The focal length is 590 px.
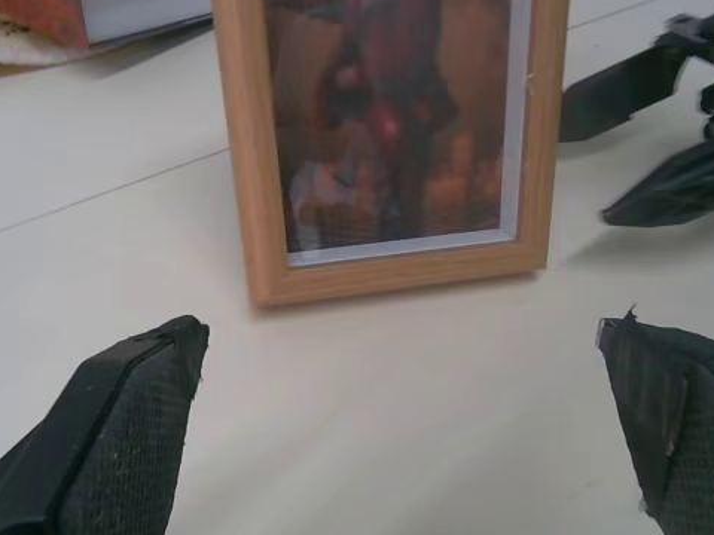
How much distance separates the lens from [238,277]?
211 mm

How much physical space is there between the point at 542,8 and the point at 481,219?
0.074 meters

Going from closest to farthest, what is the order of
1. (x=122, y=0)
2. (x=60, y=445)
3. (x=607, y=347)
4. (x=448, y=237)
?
(x=60, y=445) → (x=607, y=347) → (x=448, y=237) → (x=122, y=0)

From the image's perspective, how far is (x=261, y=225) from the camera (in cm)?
19.8

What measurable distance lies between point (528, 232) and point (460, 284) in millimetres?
32

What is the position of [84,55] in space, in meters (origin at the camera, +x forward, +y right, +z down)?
(0.330, -0.153, -0.119)

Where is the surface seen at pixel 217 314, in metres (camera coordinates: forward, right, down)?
(0.199, -0.047, 0.016)

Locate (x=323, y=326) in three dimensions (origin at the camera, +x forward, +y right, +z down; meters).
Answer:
(0.203, -0.012, 0.020)

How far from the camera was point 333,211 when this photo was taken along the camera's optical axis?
210 mm

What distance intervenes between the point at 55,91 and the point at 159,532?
29.4 centimetres

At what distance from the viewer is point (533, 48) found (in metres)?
0.202

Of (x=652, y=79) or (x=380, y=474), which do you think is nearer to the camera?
(x=380, y=474)

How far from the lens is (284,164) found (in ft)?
0.659

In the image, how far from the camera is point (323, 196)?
8.17 inches

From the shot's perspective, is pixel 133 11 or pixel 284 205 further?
pixel 133 11

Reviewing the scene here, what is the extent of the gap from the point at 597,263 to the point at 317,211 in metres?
0.112

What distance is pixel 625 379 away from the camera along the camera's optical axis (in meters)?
0.091

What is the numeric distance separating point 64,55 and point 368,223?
227mm

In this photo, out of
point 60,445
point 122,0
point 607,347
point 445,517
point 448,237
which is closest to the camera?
point 60,445

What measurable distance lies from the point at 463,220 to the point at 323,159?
57mm

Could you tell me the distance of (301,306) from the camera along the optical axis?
20.9 cm

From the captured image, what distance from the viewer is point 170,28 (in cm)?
34.5

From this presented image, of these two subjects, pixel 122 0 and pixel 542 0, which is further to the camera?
pixel 122 0
